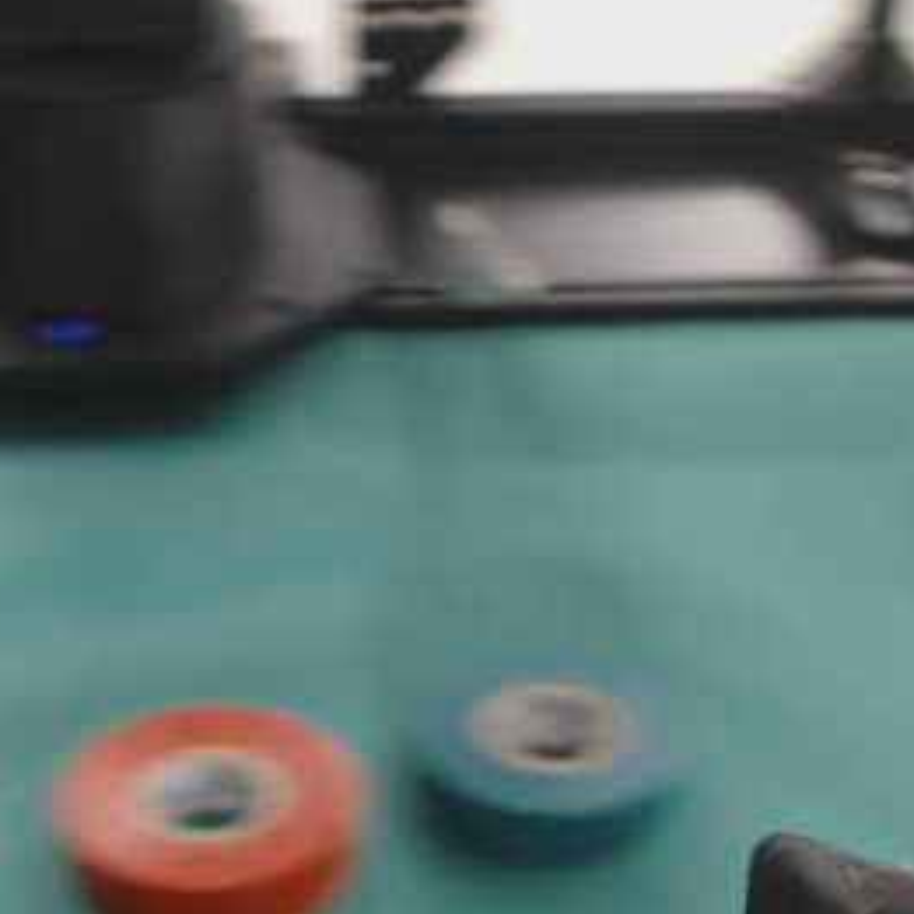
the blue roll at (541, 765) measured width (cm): 6.6
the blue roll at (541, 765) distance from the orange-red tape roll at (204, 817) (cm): 8.9
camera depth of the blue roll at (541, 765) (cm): 58.4
